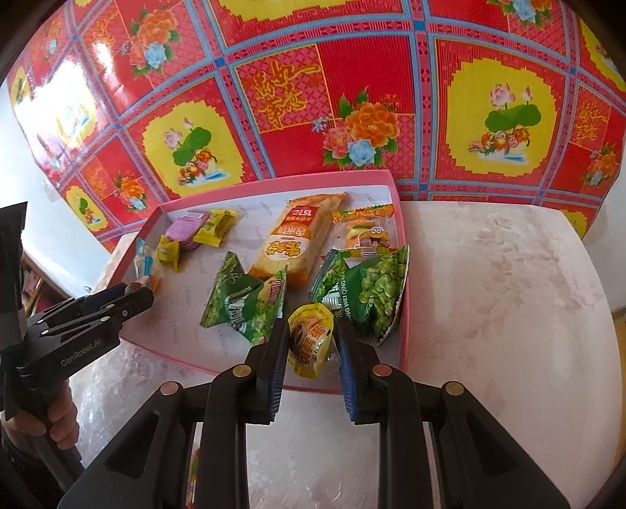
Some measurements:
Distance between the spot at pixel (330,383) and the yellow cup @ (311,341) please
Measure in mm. 41 millimeters
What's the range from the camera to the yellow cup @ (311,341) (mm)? 106 millimeters
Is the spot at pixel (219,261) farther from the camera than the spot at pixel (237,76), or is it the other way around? the spot at pixel (219,261)
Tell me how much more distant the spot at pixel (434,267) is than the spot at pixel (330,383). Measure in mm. 33 millimeters
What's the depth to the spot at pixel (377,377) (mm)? 73 millimeters
